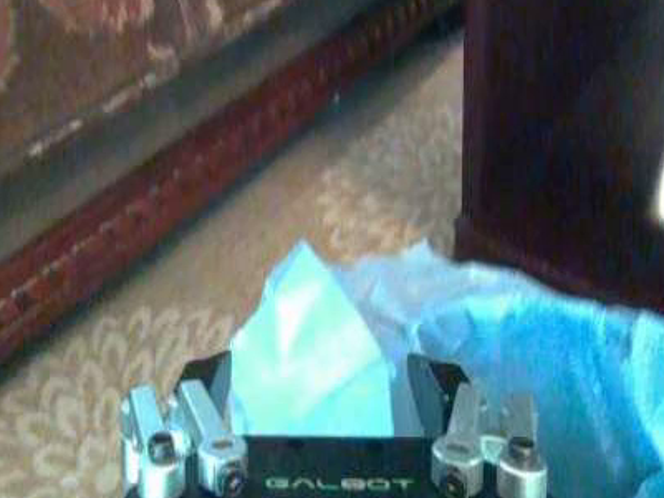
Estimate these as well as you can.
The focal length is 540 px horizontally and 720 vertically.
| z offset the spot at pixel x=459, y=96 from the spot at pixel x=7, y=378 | 13.8 inches |
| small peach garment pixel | not visible |
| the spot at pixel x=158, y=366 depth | 28.3 inches |
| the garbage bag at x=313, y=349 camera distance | 9.3 inches |
